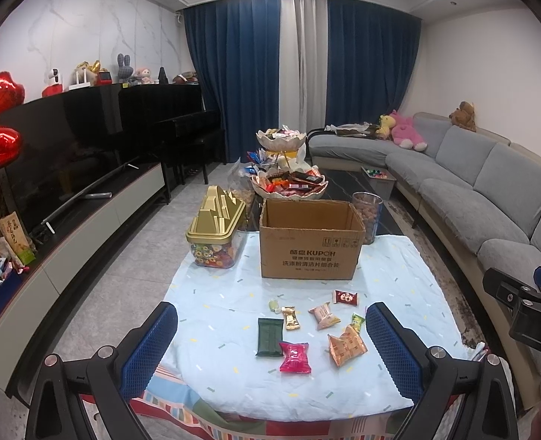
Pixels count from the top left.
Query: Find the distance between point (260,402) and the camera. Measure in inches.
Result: 11.5in.
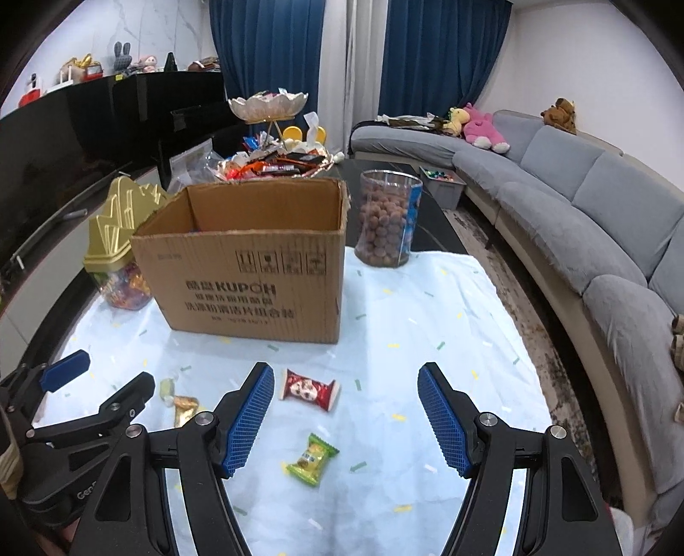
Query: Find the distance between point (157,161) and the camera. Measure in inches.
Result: 49.0in.
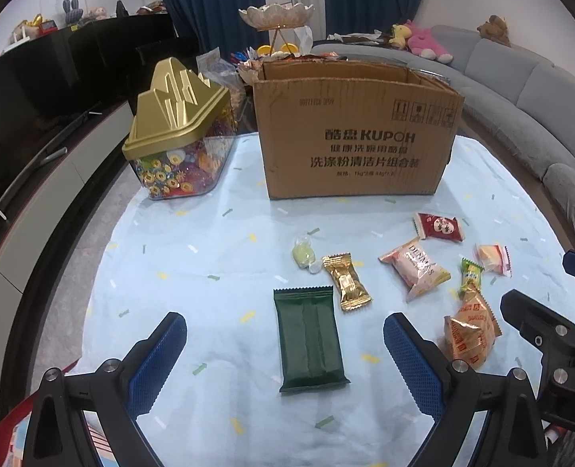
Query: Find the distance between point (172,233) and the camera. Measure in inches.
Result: 11.1in.
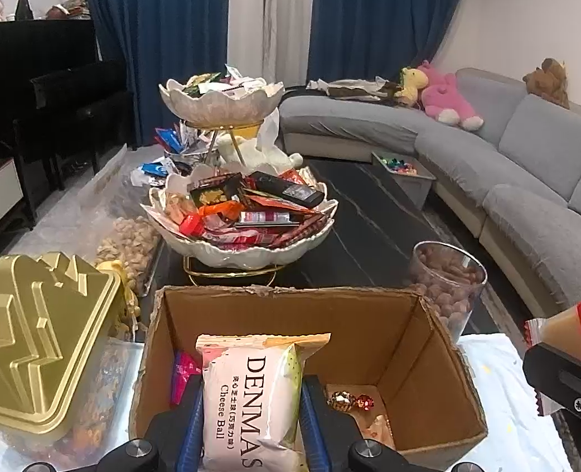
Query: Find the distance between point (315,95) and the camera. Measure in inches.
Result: 77.9in.
